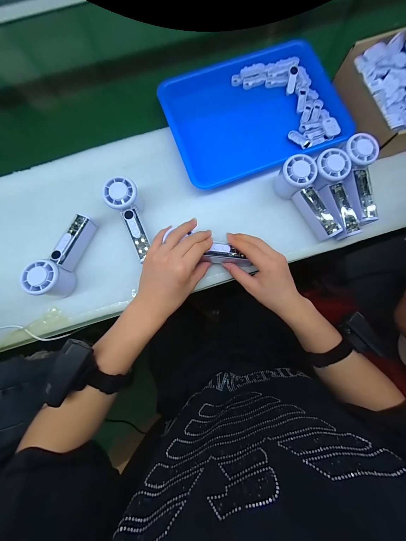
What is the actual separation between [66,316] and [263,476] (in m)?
0.37

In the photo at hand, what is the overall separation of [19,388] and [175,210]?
465 millimetres

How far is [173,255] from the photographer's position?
0.944ft

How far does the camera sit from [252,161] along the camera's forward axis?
1.383 ft

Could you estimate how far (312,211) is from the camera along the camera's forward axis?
363 millimetres

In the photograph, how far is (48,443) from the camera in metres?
0.24

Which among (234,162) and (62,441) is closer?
(62,441)

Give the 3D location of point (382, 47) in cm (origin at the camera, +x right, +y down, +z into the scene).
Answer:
(33.3, -41.4, 37.5)

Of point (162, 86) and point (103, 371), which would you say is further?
point (162, 86)

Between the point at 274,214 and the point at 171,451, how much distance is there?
400 millimetres

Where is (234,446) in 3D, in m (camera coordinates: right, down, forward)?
(0.036, 0.197, 0.226)

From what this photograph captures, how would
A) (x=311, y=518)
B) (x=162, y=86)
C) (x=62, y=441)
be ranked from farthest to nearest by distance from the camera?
(x=162, y=86)
(x=311, y=518)
(x=62, y=441)

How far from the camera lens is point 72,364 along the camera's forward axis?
245mm

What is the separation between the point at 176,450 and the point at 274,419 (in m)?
0.12

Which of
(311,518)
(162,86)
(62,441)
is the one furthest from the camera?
(162,86)

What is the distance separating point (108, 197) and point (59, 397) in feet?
0.96

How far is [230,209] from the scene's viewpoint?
40.0 centimetres

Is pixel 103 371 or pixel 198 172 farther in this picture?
pixel 198 172

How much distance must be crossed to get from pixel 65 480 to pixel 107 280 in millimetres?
271

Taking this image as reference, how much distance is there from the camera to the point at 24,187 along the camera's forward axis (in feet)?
1.48

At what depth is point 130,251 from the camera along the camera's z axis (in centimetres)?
41.0

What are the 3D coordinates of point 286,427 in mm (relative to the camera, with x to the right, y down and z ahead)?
(94, 176, 227)

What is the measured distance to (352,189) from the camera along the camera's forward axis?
14.38 inches
